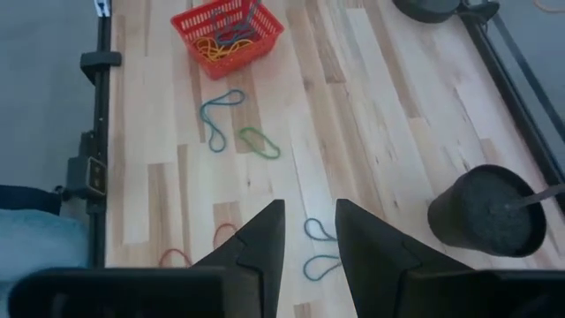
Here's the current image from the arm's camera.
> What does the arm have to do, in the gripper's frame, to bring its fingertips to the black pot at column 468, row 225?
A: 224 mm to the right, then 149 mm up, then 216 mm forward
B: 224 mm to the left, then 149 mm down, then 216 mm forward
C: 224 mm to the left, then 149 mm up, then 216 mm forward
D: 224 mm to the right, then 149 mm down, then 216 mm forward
D: 224 mm to the right, then 149 mm down, then 216 mm forward
